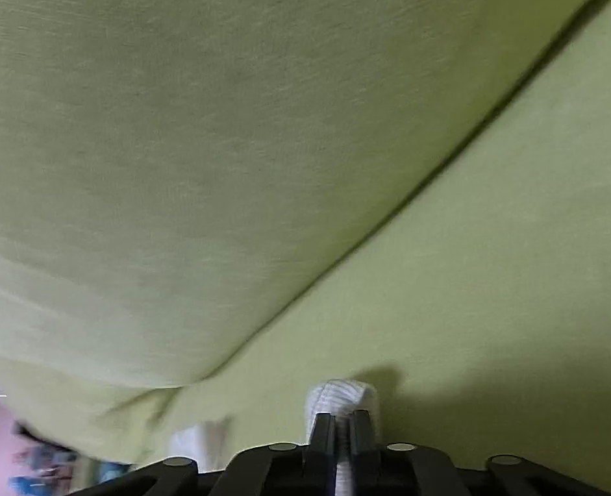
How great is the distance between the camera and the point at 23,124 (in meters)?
0.164

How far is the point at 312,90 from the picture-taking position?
14.6 centimetres

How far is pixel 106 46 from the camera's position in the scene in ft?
0.442

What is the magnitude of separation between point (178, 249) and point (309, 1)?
14.1 cm

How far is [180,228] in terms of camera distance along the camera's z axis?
0.215 m

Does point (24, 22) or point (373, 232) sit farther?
point (373, 232)

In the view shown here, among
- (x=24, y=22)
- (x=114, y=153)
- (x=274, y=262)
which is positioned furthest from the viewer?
(x=274, y=262)

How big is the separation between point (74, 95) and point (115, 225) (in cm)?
7.6

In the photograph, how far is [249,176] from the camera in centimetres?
18.4

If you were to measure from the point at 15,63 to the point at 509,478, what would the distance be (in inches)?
7.34

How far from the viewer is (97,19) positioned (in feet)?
0.413

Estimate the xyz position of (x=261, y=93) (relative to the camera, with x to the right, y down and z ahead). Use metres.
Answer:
(-0.014, -0.049, 0.148)

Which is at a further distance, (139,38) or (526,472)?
(139,38)

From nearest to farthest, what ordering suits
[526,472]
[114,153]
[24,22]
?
[526,472]
[24,22]
[114,153]

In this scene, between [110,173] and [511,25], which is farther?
[110,173]

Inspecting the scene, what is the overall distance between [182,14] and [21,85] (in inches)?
2.75

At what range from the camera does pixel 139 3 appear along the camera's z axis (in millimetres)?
122

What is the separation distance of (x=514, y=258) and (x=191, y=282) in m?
0.170

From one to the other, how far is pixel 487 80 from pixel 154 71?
105 mm

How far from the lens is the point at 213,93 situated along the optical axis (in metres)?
0.150

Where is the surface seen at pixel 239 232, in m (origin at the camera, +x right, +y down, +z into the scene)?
(-0.029, -0.007, 0.214)

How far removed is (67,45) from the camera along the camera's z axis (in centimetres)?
13.4

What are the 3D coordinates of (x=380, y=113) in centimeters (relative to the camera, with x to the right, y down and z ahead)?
(2.3, -4.3, 15.2)
